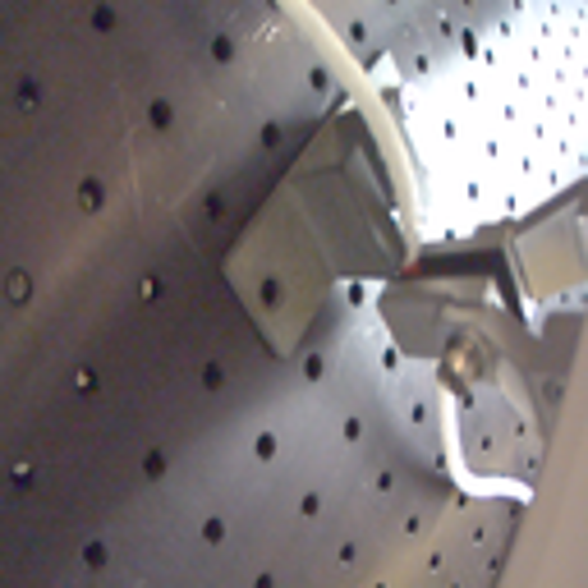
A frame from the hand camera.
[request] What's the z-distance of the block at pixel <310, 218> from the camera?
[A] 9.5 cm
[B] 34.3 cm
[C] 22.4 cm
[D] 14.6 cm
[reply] [D]
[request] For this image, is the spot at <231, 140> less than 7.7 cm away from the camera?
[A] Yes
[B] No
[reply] [B]
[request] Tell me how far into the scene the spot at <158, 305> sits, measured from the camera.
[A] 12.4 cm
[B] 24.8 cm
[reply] [A]
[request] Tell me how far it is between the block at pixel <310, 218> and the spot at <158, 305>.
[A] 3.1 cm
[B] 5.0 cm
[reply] [B]
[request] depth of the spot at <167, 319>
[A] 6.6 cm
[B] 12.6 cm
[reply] [B]
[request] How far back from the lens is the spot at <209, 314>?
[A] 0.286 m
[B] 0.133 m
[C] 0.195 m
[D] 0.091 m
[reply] [B]
